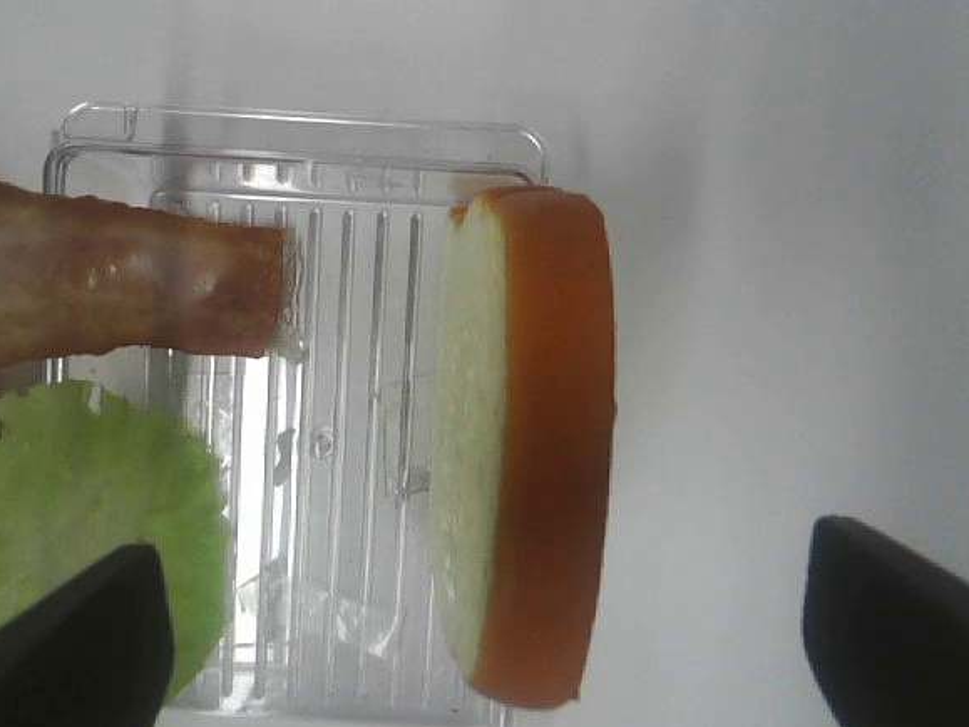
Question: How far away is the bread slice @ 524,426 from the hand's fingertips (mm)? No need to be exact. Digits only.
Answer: 30

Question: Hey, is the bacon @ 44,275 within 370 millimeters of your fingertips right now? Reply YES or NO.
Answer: YES

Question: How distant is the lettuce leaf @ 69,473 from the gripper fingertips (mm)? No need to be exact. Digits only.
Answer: 155

